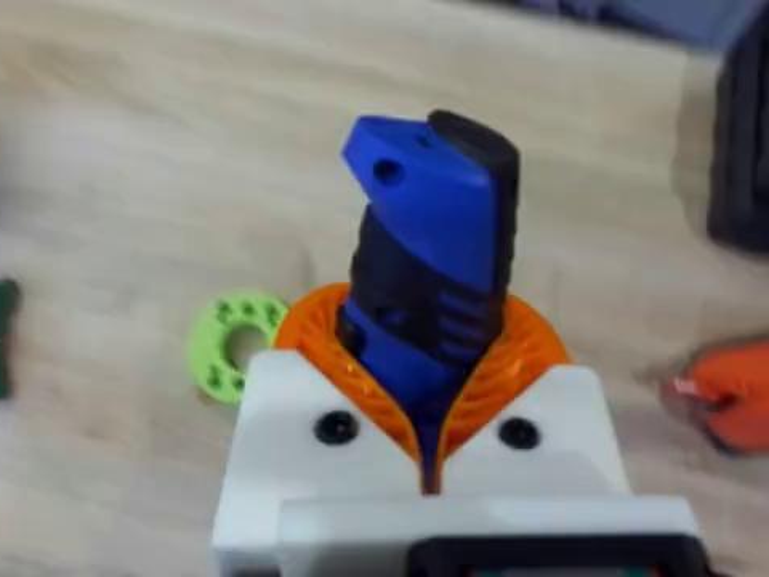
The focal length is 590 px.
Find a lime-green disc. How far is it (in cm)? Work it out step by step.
Position in the image: (245, 310)
Edges: (202, 389), (255, 294)
Size in pixels = sqrt((255 - 202)^2 + (389 - 294)^2) = 109 px
Real size: about 8.4 cm
Distance = focal length * real size / size in pixels = 590 * 8.4 / 109 = 45.5 cm
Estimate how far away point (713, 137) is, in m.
0.536
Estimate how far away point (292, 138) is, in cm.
53.4
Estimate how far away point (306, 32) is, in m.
0.562
